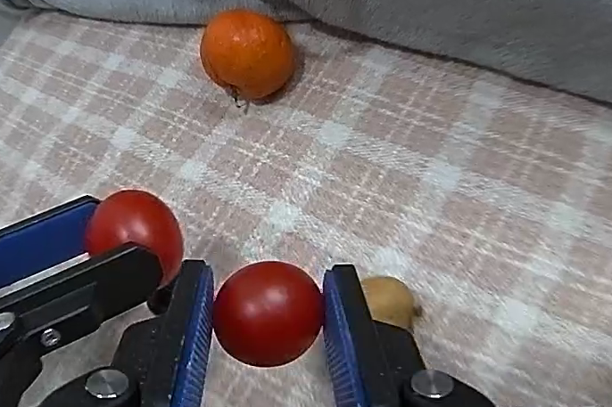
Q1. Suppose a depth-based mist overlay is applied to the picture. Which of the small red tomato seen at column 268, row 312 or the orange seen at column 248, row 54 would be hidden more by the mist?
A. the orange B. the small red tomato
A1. A

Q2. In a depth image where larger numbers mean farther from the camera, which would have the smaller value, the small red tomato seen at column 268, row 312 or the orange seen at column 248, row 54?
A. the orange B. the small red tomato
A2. B

